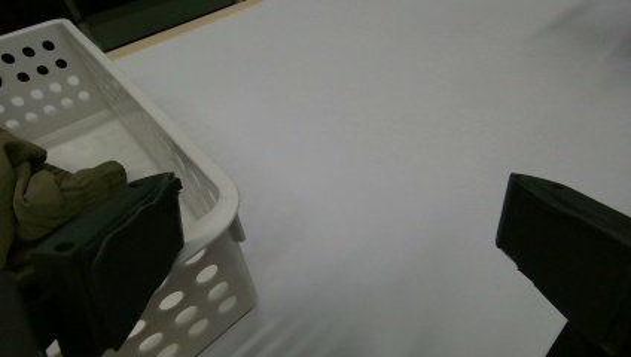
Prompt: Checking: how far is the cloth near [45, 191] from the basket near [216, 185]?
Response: Around 13.3 cm

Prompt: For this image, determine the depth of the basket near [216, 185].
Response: Around 11.0 cm

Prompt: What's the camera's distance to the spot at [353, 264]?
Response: Around 17.5 cm

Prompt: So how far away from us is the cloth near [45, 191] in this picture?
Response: Around 17.6 cm

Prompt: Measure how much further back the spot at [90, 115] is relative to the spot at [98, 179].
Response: Around 10.3 cm

